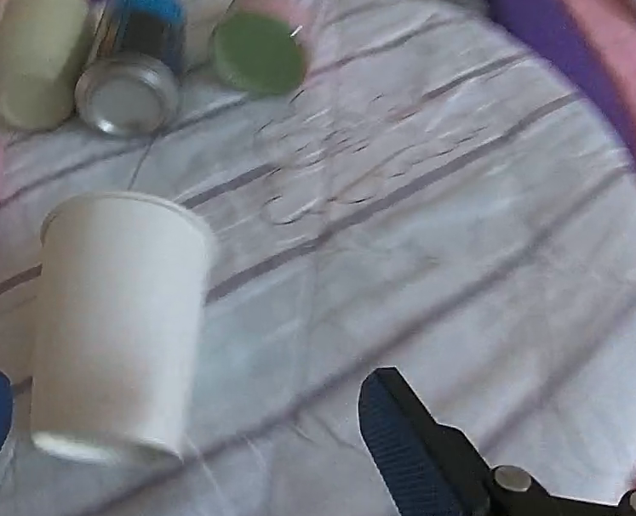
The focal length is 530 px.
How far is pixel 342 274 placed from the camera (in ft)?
0.809

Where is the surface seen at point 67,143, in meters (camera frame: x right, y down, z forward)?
(-0.161, -0.076, 0.308)

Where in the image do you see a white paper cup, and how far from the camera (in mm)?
[120, 323], 167 mm

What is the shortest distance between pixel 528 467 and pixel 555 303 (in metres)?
0.083

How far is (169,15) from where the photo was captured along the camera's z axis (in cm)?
32.6

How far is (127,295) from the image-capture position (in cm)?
17.1

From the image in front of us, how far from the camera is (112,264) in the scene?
0.173 m

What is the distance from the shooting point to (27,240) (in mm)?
254

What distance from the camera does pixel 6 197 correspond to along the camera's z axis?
27.5cm

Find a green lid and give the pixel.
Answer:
(264, 34)

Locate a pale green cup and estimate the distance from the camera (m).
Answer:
[33,54], 0.287 m

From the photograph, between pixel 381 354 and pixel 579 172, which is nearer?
pixel 381 354

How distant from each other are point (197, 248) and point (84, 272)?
0.045m

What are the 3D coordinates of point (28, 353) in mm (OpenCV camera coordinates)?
(-130, 46, 212)

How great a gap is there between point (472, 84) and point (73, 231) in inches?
11.53

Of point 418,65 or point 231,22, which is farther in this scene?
point 418,65

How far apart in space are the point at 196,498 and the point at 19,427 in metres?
0.084

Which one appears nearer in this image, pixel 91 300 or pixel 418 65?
pixel 91 300

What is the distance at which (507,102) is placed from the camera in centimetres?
34.2

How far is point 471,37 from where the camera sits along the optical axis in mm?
400

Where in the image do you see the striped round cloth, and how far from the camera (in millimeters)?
(407, 302), 237 millimeters

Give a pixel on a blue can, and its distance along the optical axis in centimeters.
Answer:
(134,72), 27.7 centimeters
